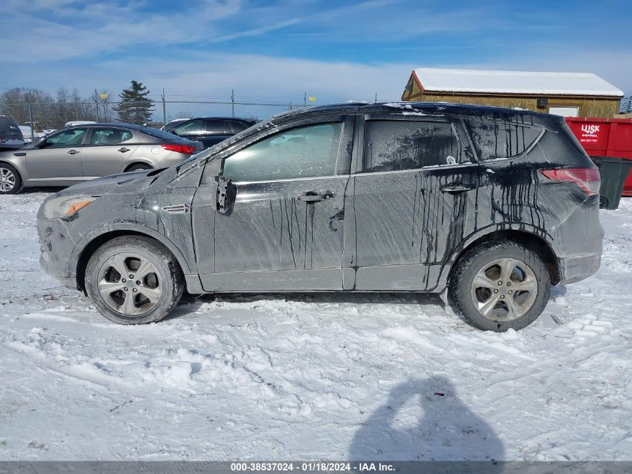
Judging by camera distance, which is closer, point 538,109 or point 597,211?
point 597,211

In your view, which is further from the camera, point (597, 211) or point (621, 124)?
point (621, 124)

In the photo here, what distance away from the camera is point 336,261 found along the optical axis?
381cm

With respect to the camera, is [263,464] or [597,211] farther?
[597,211]

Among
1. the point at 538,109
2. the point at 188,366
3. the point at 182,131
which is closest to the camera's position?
the point at 188,366

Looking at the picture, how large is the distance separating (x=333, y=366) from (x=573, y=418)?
1509mm

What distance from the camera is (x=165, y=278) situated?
3890 millimetres

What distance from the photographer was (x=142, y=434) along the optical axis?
2.64 metres

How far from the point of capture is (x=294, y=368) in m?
3.31

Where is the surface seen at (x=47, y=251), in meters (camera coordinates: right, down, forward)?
(-2.28, 0.12, 4.04)

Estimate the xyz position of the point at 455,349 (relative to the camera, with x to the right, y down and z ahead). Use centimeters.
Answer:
(106, 85, 362)

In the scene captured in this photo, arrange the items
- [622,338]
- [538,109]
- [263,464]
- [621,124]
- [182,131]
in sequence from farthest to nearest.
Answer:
[538,109] > [182,131] > [621,124] > [622,338] > [263,464]

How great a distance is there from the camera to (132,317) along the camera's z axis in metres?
3.96

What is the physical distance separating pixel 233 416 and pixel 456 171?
2.42 metres

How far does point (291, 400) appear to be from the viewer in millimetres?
2951

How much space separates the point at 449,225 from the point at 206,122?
43.4 feet

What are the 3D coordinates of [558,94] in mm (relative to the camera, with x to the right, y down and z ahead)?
(11491, -6749, 22569)

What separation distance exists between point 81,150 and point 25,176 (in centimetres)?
151

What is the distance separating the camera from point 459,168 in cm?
375

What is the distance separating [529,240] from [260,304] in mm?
2409

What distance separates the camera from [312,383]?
313cm

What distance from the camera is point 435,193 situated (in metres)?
3.73

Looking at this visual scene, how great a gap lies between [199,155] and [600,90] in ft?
82.5
